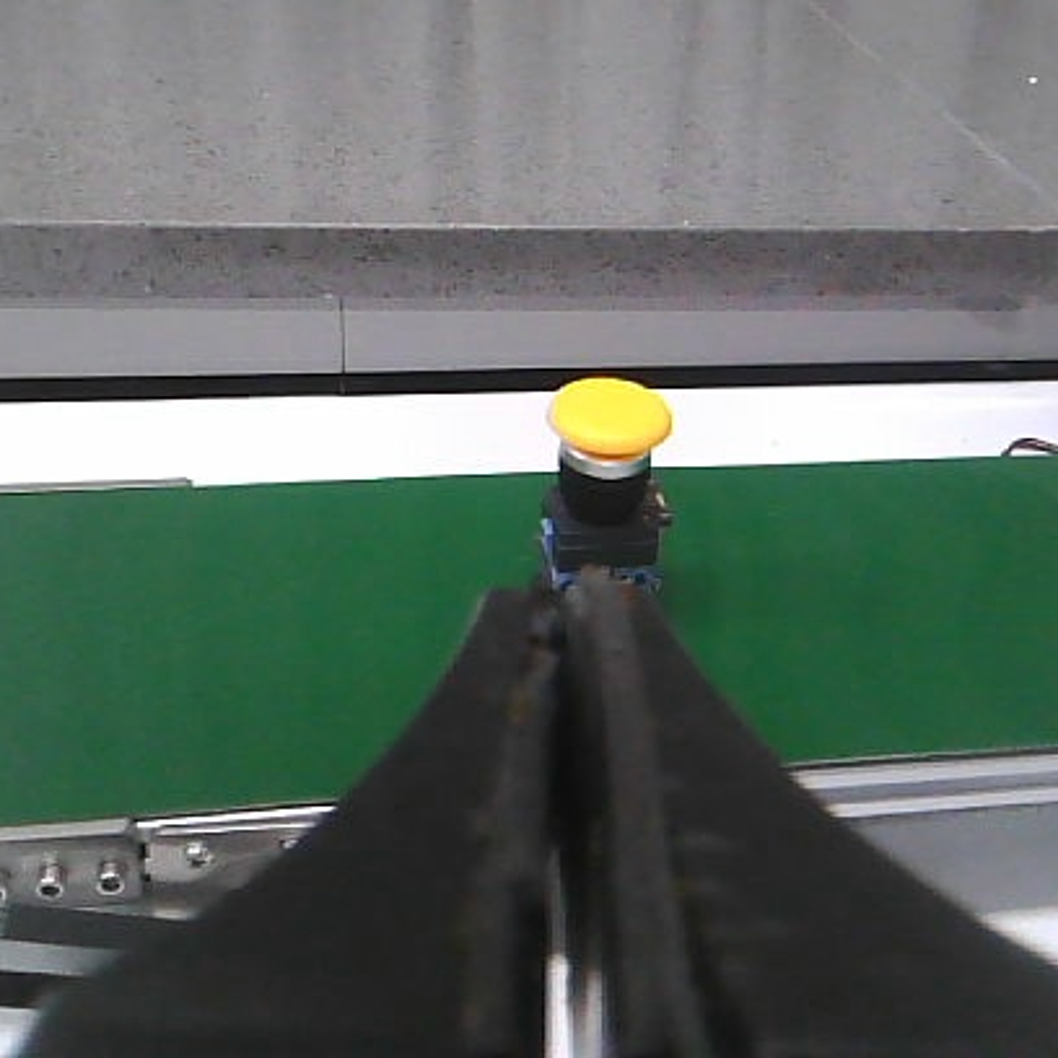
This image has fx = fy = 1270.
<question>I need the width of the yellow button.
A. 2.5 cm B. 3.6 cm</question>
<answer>B</answer>
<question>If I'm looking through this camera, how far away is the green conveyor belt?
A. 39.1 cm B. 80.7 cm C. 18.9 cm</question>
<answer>A</answer>
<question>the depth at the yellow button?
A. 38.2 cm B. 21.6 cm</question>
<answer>A</answer>
